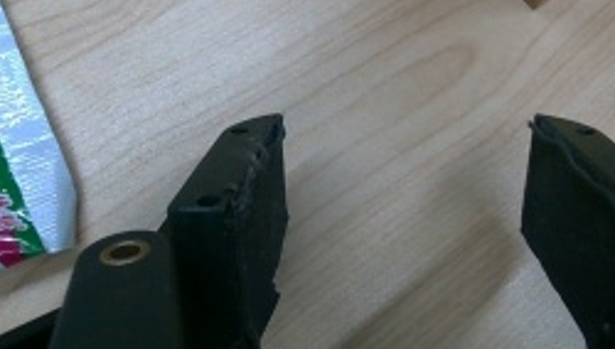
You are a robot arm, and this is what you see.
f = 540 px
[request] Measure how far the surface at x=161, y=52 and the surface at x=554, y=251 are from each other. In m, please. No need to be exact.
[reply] 0.09 m
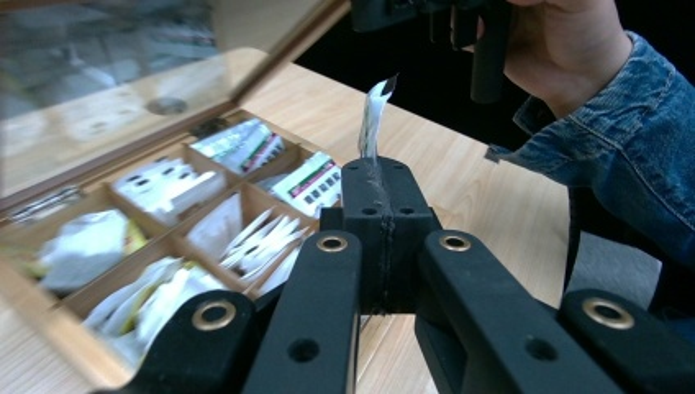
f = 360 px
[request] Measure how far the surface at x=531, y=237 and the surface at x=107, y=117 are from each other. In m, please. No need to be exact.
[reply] 0.41 m
